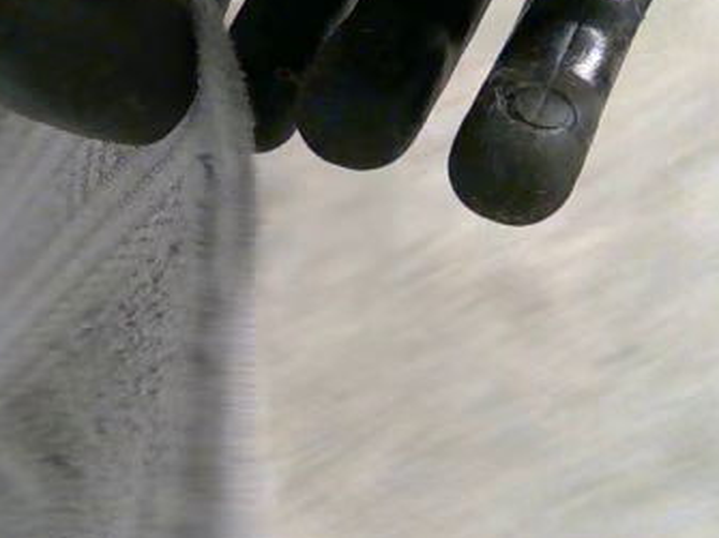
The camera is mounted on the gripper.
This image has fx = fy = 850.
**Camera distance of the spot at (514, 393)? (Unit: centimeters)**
Roughly 57.2 centimeters.

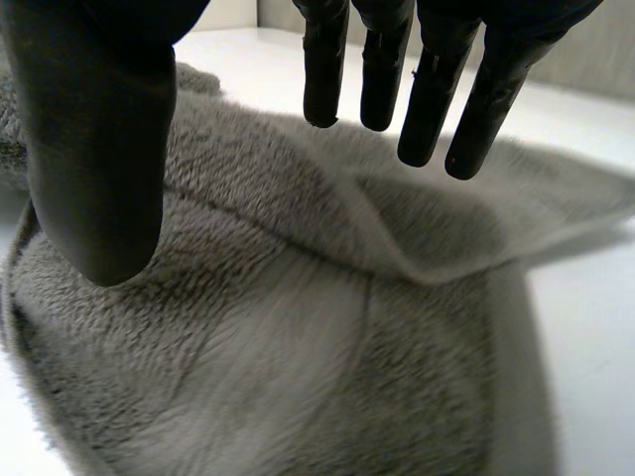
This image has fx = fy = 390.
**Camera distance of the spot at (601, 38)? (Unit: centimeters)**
Roughly 49.9 centimeters.

